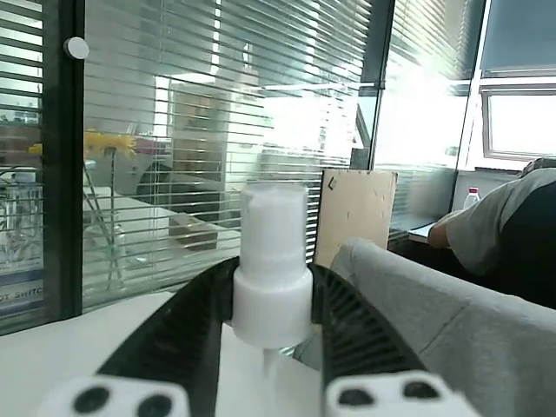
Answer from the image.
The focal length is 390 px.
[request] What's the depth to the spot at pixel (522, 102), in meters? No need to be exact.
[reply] approx. 1.67 m
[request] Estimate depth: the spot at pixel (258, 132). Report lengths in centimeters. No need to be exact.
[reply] approx. 87 cm
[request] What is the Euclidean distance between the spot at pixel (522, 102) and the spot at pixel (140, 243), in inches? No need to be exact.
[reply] approx. 66 in
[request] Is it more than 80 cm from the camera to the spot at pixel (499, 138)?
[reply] yes
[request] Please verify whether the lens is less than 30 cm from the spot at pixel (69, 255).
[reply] no
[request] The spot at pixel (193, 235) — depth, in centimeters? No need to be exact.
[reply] approx. 80 cm
